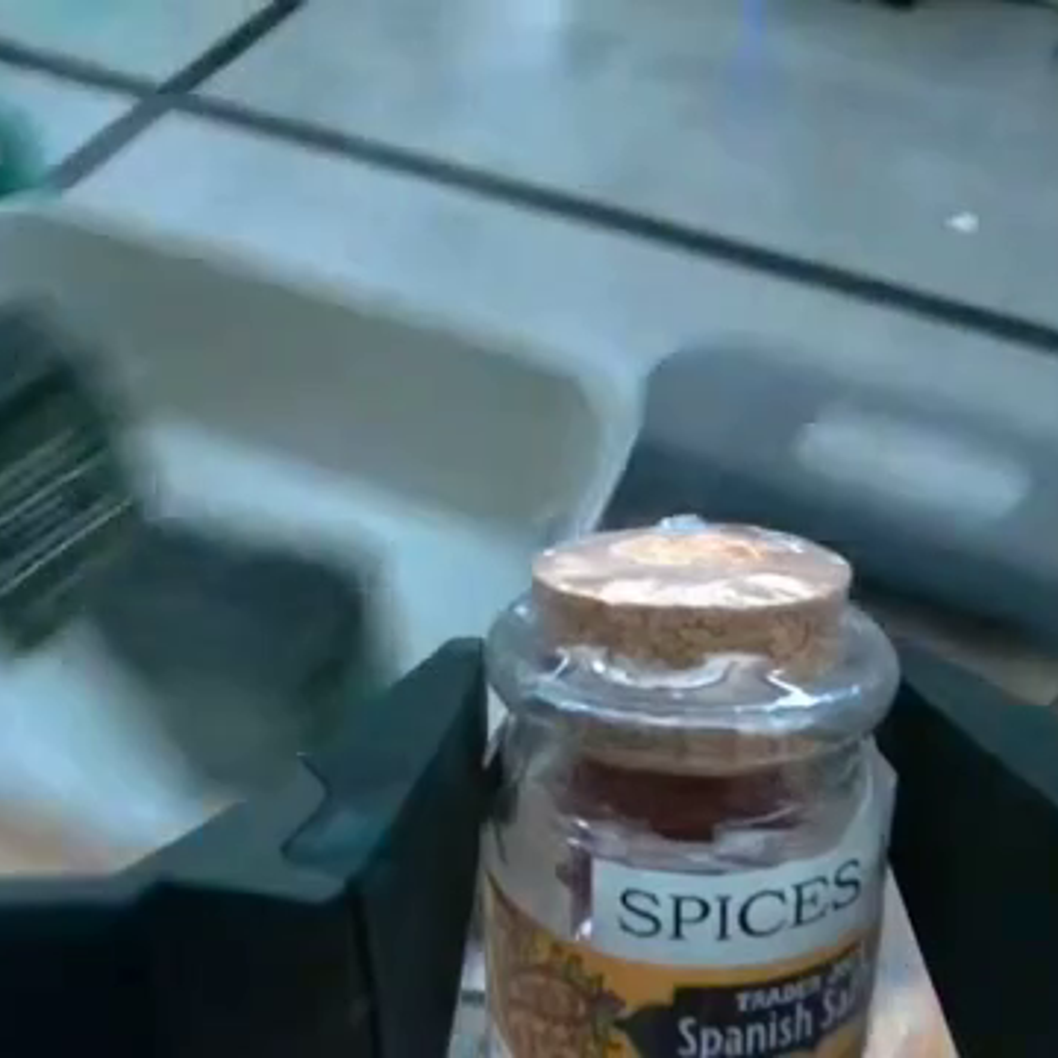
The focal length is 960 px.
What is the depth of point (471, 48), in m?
2.152
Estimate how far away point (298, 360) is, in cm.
28.3
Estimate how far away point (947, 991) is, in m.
0.084
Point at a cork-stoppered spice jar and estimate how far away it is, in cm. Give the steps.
Pixel: (665, 794)
Opposite edges: (498, 787), (891, 799)
Size in pixels = sqrt((891 - 498)^2 + (799 - 787)^2) = 393 px
Real size ≈ 3.6 cm
Depth = focal length * real size / size in pixels = 960 * 3.6 / 393 = 8.8 cm
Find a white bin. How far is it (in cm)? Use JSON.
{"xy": [315, 442], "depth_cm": 30.7}
